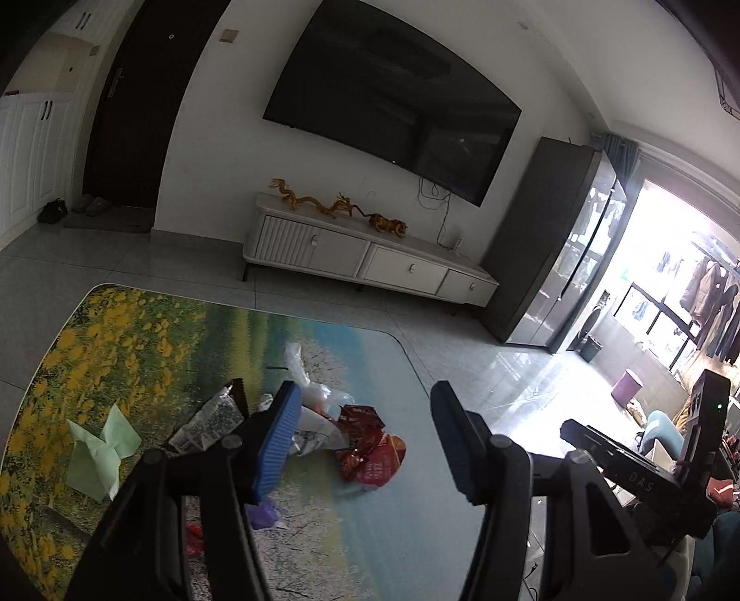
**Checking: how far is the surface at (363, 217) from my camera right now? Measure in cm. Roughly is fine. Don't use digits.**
one hundred sixty-eight centimetres

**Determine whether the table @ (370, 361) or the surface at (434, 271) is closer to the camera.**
the table @ (370, 361)

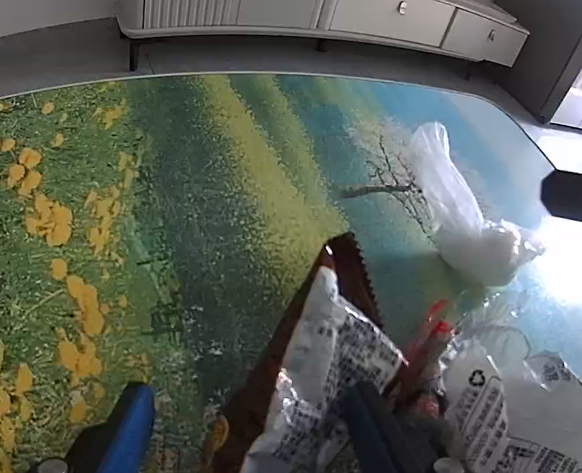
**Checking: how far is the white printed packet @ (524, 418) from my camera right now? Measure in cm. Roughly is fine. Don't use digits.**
ten centimetres

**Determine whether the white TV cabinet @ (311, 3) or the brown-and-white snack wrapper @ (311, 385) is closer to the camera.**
the brown-and-white snack wrapper

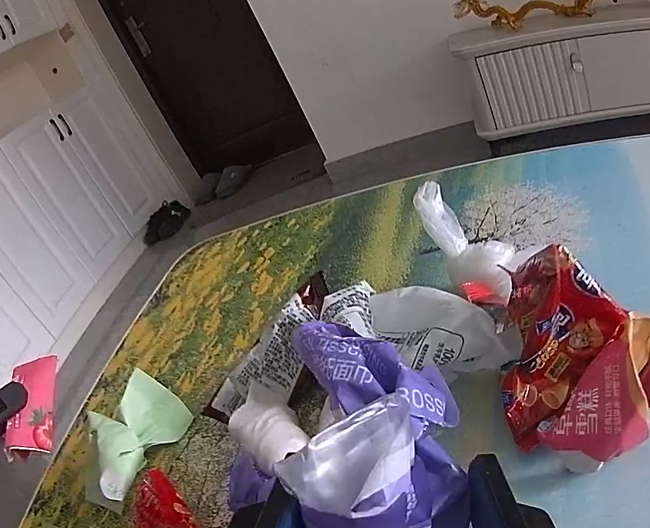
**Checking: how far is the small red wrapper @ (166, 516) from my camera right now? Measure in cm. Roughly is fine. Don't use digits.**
twenty-two centimetres

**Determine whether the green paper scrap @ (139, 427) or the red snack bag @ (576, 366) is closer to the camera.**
the red snack bag

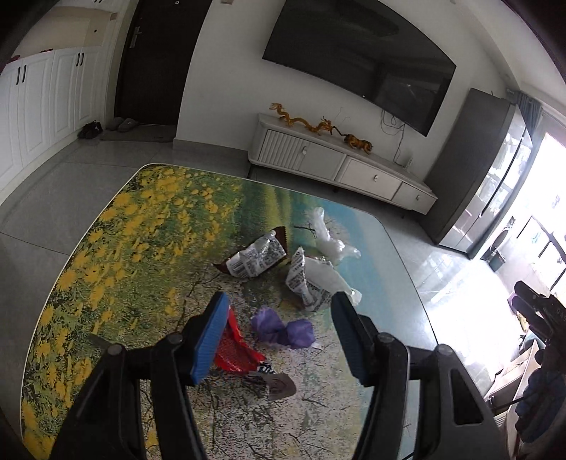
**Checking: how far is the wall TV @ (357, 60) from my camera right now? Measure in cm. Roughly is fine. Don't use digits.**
one hundred nine centimetres

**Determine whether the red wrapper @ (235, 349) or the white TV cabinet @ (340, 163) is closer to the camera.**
the red wrapper

